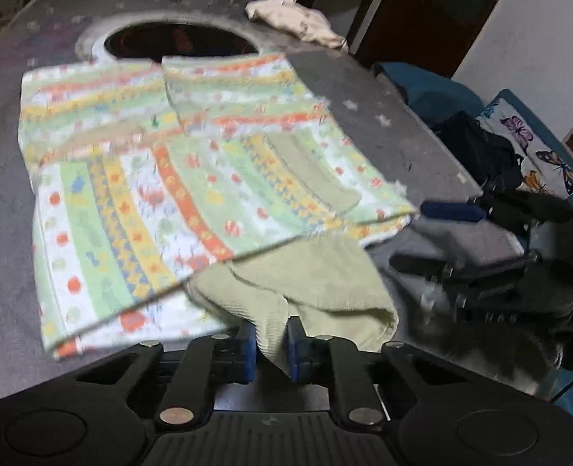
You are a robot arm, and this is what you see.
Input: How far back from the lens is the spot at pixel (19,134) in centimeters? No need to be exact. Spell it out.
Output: nineteen centimetres
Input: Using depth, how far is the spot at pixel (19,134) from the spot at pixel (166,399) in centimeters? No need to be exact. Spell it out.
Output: twenty-seven centimetres
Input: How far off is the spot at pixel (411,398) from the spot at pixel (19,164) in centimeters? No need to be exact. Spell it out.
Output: twenty-nine centimetres
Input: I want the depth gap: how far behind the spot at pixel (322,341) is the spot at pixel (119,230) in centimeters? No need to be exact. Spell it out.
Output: six centimetres
